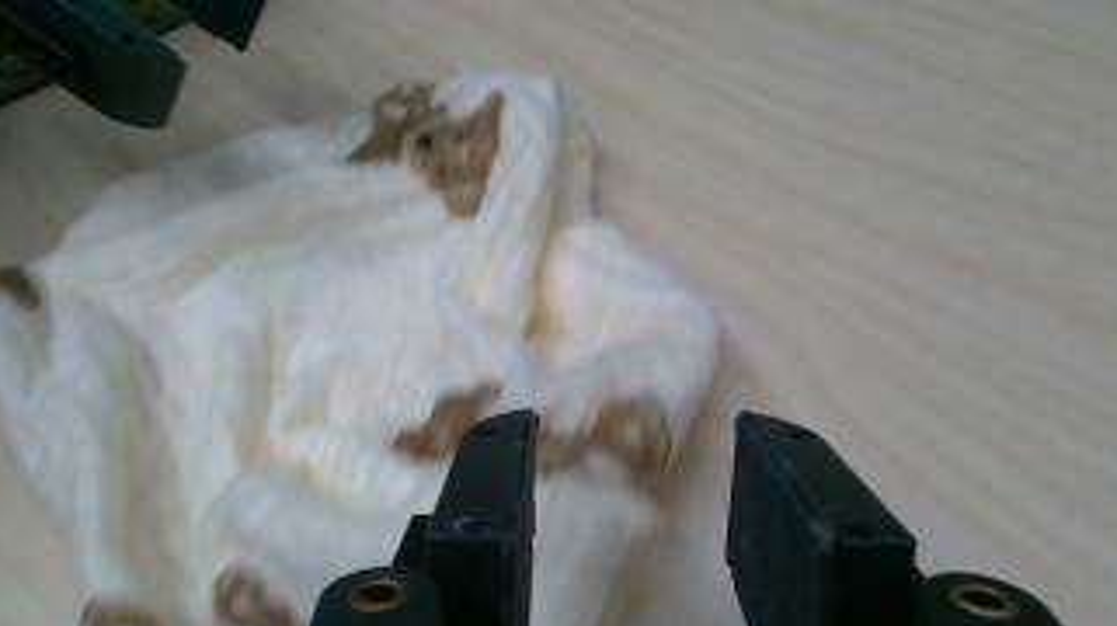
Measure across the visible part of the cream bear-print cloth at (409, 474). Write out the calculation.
Actual size ≈ 16.5 cm
Edges: (80, 590), (711, 369)
Size in pixels = sqrt((711 - 80)^2 + (590 - 369)^2) = 669 px
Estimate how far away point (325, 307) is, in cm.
23.0
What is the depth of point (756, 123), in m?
0.263
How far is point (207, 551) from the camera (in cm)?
18.6
